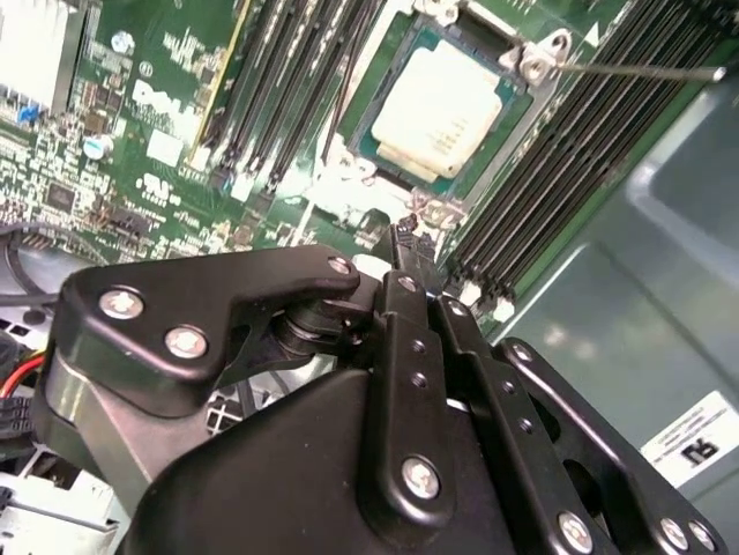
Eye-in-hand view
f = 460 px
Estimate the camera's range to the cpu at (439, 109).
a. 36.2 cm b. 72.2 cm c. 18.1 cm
c
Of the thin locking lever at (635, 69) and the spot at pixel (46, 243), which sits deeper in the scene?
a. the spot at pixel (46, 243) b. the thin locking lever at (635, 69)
a
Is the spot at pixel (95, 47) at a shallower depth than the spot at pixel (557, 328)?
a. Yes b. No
a
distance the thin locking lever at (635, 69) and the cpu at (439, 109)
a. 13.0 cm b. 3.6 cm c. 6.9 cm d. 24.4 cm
c
